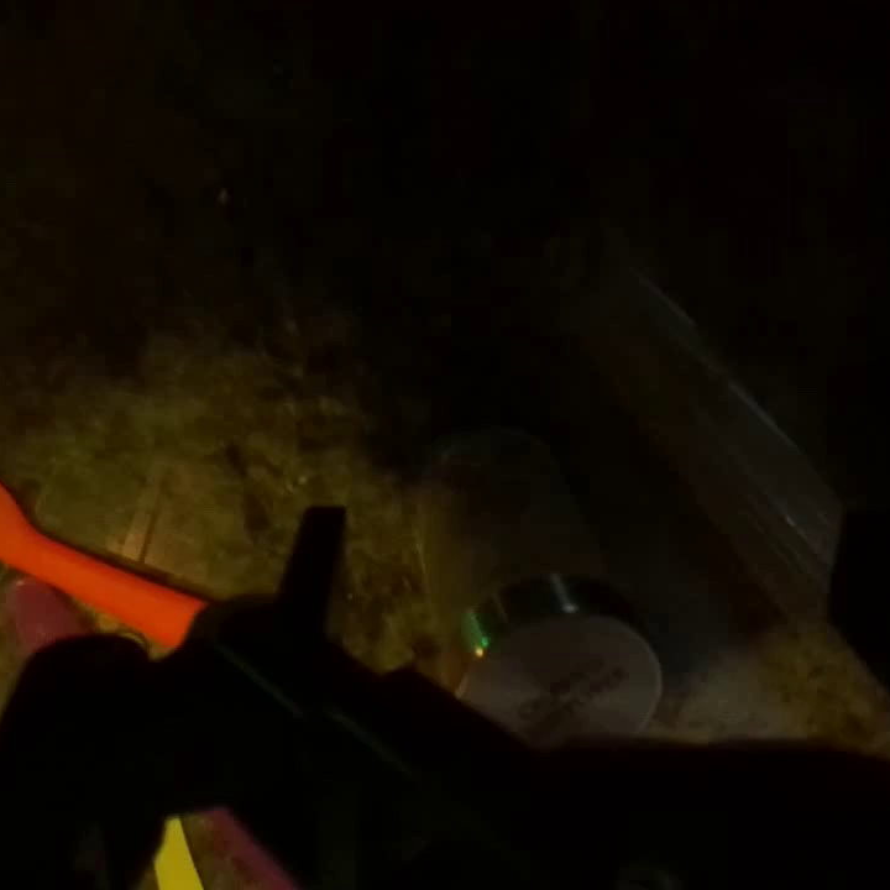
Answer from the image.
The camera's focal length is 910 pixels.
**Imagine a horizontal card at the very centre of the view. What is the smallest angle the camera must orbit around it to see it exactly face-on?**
approximately 29 deg

